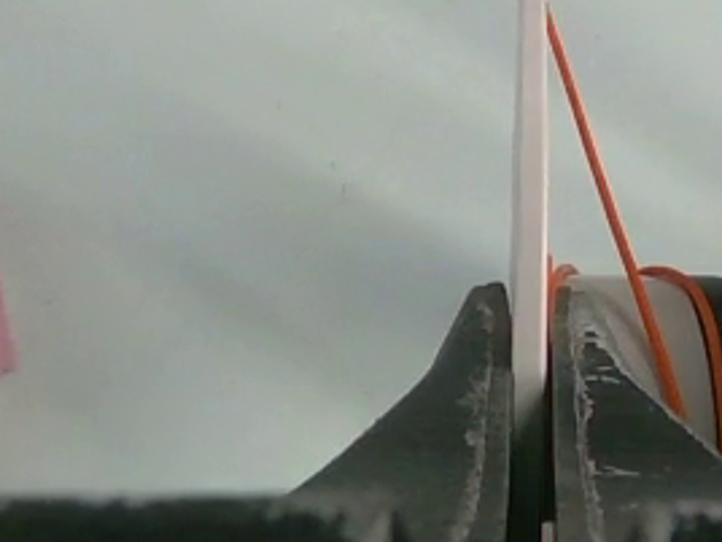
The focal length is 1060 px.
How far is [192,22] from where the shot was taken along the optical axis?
668mm

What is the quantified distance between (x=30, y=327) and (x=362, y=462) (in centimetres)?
47.3

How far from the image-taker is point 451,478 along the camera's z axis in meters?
0.084

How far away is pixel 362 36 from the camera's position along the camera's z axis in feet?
2.229

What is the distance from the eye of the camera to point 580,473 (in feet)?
0.270

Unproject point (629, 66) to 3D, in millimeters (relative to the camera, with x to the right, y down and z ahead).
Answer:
(183, -140, 698)

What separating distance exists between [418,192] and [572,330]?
49.3cm

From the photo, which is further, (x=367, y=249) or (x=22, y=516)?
(x=367, y=249)

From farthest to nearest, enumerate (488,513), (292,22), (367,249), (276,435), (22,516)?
1. (292,22)
2. (367,249)
3. (276,435)
4. (488,513)
5. (22,516)

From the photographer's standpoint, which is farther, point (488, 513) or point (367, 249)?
point (367, 249)

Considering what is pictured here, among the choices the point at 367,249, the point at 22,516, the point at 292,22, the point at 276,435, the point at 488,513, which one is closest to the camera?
the point at 22,516

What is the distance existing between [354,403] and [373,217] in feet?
0.381

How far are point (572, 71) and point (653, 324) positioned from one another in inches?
21.43

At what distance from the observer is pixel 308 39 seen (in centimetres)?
67.2

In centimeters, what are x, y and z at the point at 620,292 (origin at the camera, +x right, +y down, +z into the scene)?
(4.3, 0.4, 17.1)

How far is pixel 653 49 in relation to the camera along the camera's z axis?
71.1cm

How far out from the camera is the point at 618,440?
9.0 centimetres

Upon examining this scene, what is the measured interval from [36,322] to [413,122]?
0.240m

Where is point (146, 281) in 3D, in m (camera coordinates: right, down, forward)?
(-0.105, 0.004, 0.557)

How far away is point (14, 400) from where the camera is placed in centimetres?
51.5

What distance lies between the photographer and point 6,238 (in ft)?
1.849

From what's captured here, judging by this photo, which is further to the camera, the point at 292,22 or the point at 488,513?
the point at 292,22

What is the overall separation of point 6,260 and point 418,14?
30.2 centimetres
